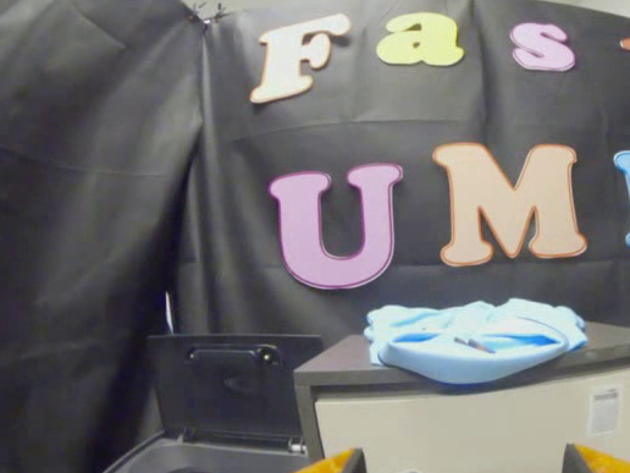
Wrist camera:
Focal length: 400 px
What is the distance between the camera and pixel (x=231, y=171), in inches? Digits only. 38.8
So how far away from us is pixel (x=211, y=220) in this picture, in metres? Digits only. 0.969
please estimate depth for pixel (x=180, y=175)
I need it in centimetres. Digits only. 97.1
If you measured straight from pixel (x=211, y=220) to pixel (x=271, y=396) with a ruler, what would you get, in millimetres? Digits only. 521
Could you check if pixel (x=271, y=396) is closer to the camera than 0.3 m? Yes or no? No.
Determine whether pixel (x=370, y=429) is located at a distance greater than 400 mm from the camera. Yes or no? No.
